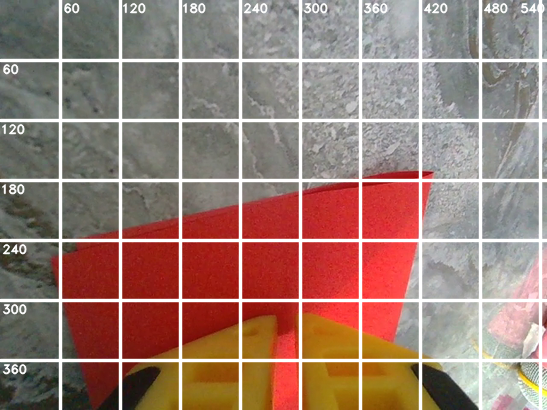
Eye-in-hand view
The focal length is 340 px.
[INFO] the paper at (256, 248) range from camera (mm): 77
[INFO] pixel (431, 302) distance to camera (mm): 155
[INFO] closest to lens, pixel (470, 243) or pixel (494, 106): pixel (494, 106)
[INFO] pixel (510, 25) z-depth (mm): 112
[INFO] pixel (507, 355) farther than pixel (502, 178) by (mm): 152
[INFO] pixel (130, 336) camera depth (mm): 66
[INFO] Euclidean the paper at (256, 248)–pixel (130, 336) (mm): 31
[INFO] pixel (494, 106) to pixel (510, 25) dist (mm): 27
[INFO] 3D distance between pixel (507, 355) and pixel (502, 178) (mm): 240
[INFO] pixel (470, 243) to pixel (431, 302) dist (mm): 34
